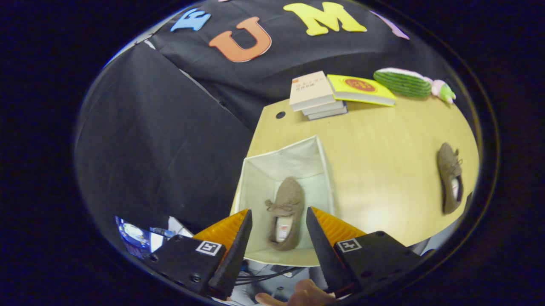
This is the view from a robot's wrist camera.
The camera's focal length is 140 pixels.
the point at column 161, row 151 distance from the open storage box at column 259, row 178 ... 68.6 cm
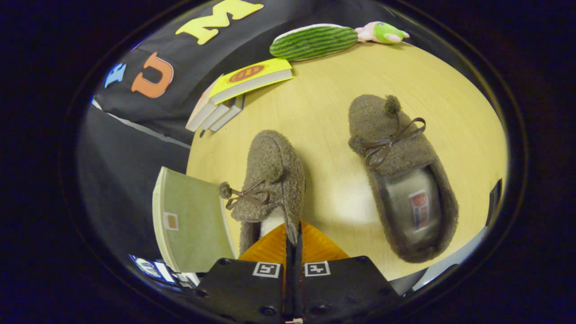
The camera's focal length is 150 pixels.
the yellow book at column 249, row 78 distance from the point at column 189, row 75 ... 46.8 cm
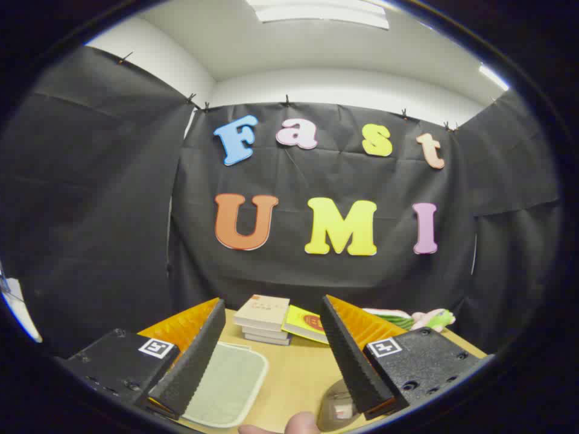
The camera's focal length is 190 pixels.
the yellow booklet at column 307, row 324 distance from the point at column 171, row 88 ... 156.9 cm
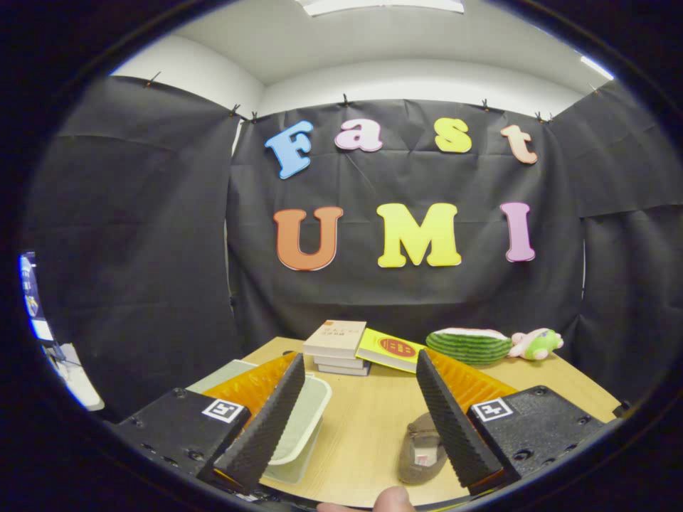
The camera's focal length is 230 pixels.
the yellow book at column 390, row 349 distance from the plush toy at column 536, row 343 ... 52.6 cm
